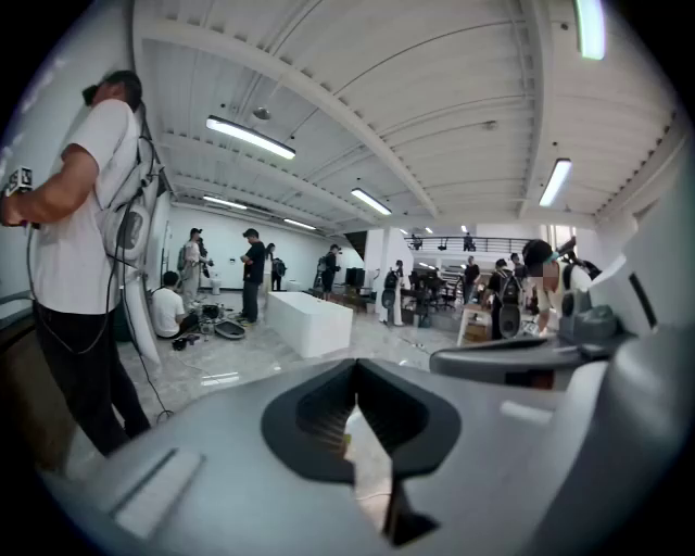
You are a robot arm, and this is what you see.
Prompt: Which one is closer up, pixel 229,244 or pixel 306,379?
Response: pixel 306,379

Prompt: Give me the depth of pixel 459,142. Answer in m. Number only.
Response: 1.22

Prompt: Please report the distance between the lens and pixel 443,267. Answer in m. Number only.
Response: 3.73

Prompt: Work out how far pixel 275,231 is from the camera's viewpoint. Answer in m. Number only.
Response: 3.88

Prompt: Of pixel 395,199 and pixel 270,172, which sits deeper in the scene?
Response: pixel 395,199

